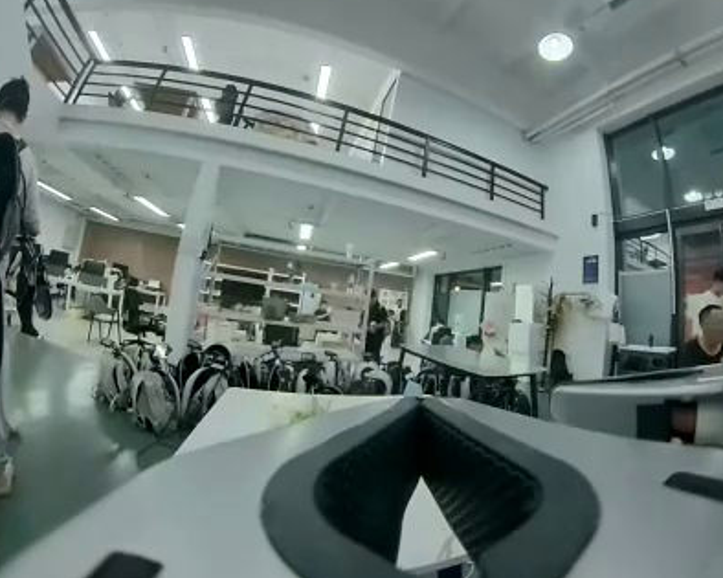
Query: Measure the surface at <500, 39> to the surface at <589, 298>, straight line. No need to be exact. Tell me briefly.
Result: They're about 4.5 metres apart.
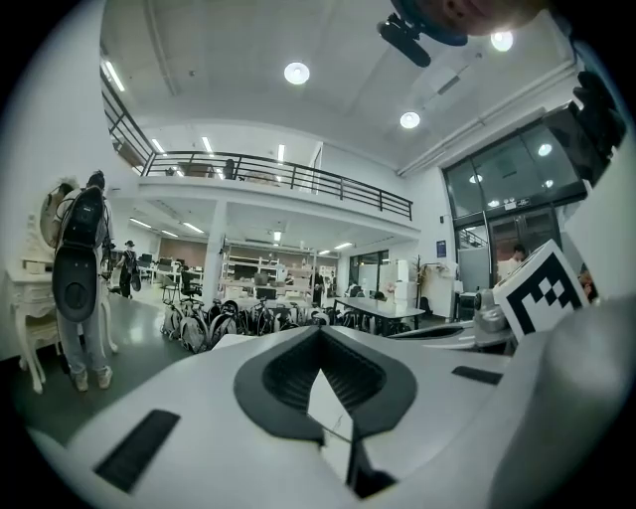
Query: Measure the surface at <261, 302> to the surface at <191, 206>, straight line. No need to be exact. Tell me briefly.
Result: They're about 3.2 metres apart.
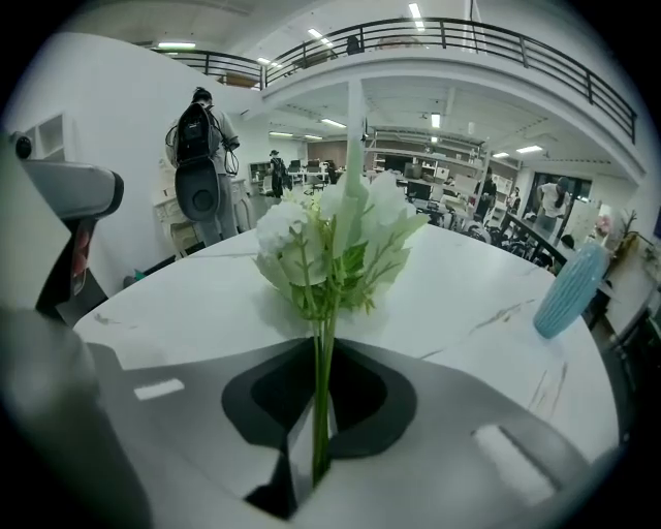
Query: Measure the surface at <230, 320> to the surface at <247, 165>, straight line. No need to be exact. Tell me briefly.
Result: They're about 5.4 metres apart.
